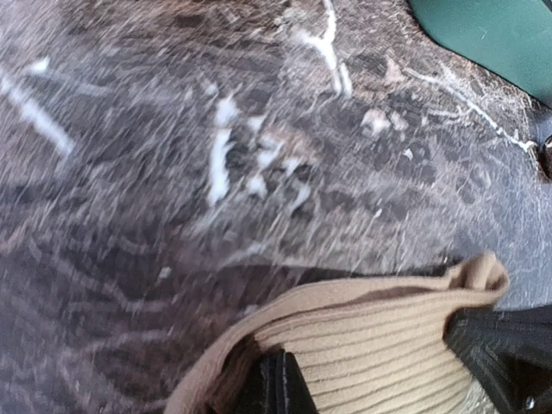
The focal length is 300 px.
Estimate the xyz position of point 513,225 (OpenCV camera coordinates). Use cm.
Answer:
(17.0, 1.2, 15.6)

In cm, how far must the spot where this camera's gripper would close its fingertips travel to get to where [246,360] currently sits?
1.2

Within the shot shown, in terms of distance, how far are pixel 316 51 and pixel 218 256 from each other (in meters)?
0.10

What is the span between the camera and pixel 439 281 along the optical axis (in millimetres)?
117

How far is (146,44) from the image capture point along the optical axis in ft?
0.31

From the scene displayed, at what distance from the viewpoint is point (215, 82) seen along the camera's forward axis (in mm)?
103

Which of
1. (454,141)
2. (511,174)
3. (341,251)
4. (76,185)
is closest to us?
(76,185)

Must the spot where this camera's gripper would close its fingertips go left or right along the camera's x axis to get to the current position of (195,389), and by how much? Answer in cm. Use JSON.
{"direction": "left", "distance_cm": 2.8}

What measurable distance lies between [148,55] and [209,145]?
0.04 metres

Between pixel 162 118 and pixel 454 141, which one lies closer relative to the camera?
pixel 162 118

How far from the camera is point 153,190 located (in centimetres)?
9.2

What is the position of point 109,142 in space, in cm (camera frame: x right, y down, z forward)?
(-5.4, -2.2, 8.9)

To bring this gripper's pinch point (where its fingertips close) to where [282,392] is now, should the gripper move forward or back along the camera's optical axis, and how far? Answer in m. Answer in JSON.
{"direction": "back", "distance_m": 0.026}

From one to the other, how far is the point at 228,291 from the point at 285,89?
79 mm

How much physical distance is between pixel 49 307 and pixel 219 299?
6.0cm

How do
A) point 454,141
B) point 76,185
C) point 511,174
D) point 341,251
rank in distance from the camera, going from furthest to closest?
point 511,174 > point 454,141 > point 341,251 > point 76,185

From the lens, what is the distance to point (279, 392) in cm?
6.7

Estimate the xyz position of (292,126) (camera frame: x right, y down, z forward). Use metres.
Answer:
(0.009, -0.031, 0.110)

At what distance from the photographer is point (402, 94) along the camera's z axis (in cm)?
13.1

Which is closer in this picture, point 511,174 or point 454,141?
point 454,141

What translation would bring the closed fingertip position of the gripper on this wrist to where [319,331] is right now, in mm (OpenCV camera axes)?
(15, -11, 4)

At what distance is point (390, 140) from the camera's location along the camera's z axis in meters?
0.12

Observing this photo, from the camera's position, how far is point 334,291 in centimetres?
10.0

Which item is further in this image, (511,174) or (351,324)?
(511,174)

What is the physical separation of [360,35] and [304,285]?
0.12 metres

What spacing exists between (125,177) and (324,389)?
10.4 centimetres

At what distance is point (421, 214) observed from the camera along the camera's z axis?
0.414 feet
